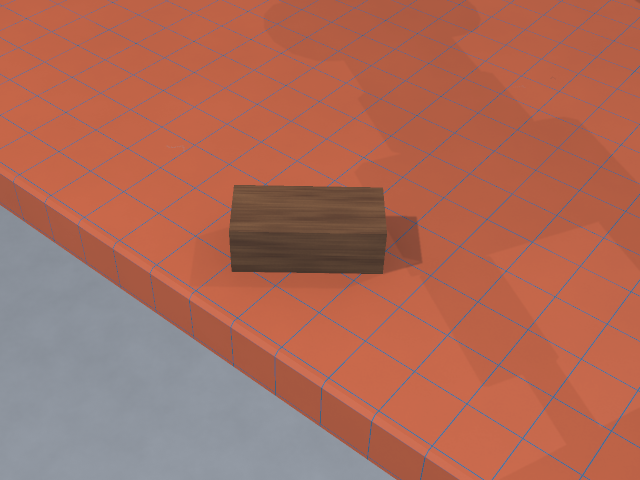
lens-to-pixel 587,271 distance: 37 cm.
closer to viewer the block at 307,229 vs pixel 384,154: The block at 307,229.
pixel 572,310 → the block at 307,229 length: 12 cm.
depth difference (pixel 572,14 farther than pixel 258,266): 17 cm.
3D dist pixel 148,127 to pixel 384,154: 12 cm.
camera-to-pixel 148,127 distance: 44 cm.
pixel 331,218 depth: 36 cm.
